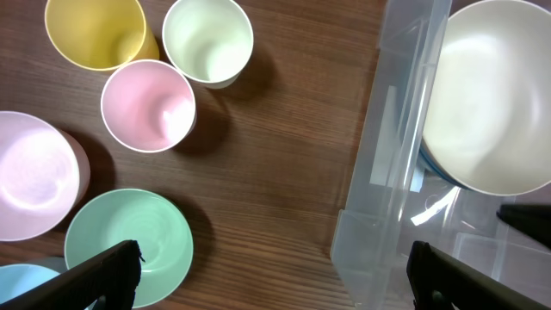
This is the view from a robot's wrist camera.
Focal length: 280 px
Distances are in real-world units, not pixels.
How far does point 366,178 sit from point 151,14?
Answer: roughly 30.0 cm
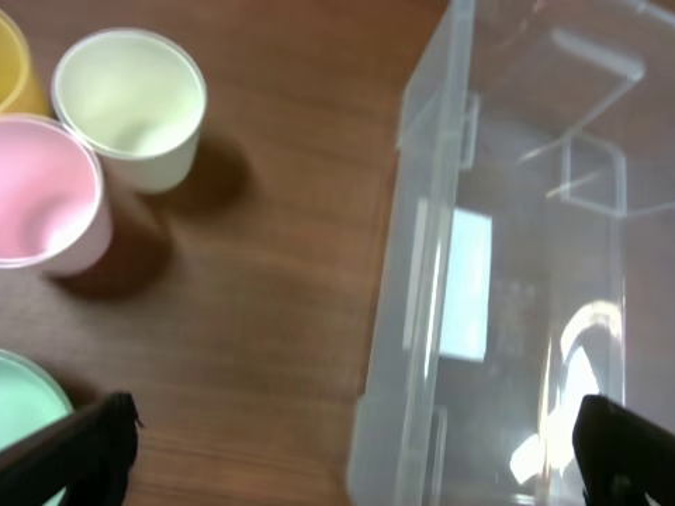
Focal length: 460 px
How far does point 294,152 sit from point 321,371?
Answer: roughly 17.0 cm
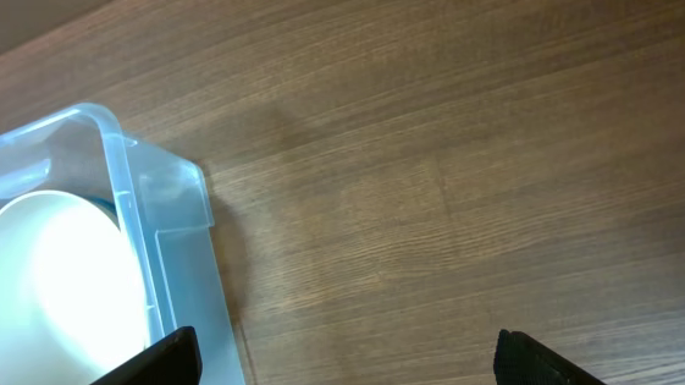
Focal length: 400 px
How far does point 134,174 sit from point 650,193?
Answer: roughly 40.4 cm
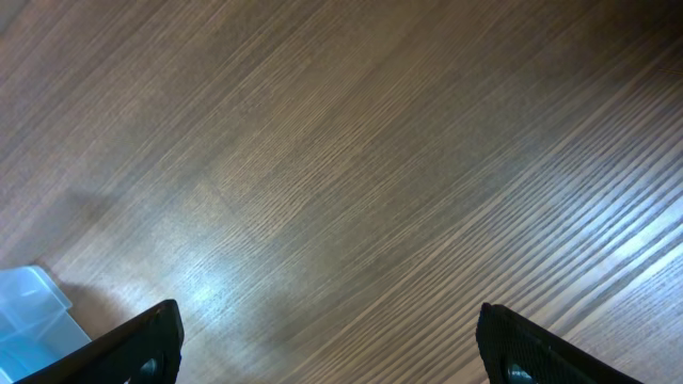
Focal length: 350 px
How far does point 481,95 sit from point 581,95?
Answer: roughly 8.8 cm
